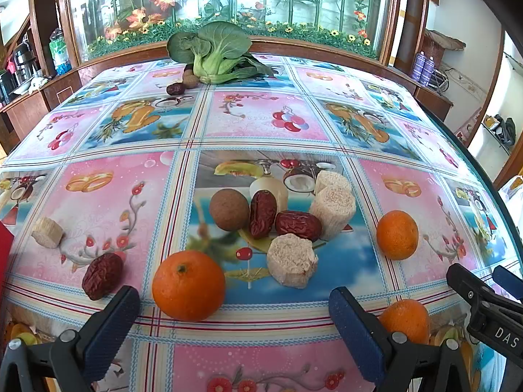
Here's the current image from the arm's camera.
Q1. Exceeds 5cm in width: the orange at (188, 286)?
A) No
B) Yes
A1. A) No

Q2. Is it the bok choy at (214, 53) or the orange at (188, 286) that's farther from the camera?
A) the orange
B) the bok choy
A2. B) the bok choy

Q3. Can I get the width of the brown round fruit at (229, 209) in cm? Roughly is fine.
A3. 2cm

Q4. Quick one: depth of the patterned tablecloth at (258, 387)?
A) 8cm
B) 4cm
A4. A) 8cm

